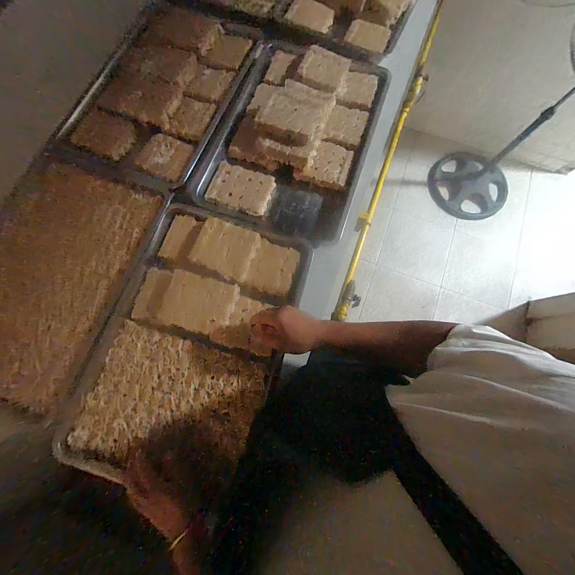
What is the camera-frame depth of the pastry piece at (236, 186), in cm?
64.2
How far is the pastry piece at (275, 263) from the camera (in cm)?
59.9
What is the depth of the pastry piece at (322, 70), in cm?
67.9
